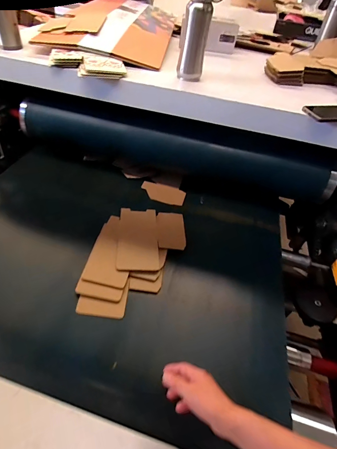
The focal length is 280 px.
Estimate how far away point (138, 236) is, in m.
0.827
